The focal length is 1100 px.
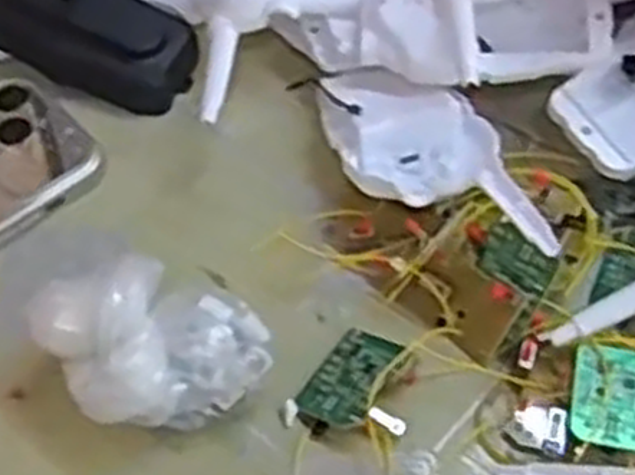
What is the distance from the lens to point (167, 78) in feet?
1.688

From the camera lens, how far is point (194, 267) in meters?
0.469

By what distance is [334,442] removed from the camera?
41.6 centimetres

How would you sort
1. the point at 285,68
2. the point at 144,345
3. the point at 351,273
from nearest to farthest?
1. the point at 144,345
2. the point at 351,273
3. the point at 285,68

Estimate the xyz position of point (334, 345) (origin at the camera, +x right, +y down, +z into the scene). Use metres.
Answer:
(0.007, 0.044, 0.446)

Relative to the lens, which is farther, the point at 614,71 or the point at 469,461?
the point at 614,71

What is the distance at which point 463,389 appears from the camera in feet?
1.412

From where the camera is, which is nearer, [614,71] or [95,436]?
[95,436]

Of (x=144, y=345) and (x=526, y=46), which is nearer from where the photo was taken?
(x=144, y=345)

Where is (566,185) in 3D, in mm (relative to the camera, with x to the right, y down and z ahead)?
(104, -22, 452)

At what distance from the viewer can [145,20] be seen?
0.508 meters

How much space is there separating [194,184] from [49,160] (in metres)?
0.064

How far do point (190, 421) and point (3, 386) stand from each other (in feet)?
0.259

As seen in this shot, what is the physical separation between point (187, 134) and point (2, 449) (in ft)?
0.546

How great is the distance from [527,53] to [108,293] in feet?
0.680

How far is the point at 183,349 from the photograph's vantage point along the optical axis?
0.410 meters

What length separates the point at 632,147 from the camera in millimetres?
452

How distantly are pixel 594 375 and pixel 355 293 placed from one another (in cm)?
10.3

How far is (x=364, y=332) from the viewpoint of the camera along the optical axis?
1.457 feet

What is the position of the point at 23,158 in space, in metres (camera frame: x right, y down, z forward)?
(-0.129, -0.035, 0.491)

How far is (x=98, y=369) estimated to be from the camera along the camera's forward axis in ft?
1.301

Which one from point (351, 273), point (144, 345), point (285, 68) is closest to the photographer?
point (144, 345)
